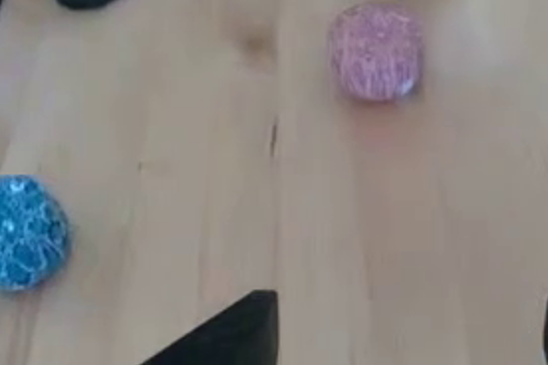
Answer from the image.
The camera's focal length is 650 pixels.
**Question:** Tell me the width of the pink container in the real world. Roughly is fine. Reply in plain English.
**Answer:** That'd be about 2 inches.

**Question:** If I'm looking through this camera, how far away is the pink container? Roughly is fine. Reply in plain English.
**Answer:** Approximately 16 inches.

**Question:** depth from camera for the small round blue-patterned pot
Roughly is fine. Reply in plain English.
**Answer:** It's about 14 inches away.

